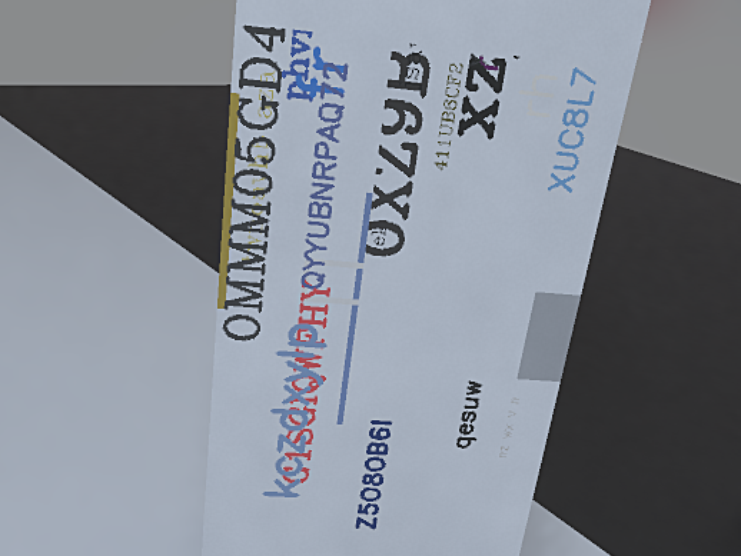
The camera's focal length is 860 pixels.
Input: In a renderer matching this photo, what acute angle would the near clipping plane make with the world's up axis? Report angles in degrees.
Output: Roughly 22 degrees
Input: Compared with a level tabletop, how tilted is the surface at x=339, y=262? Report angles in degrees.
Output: Roughly 90 degrees
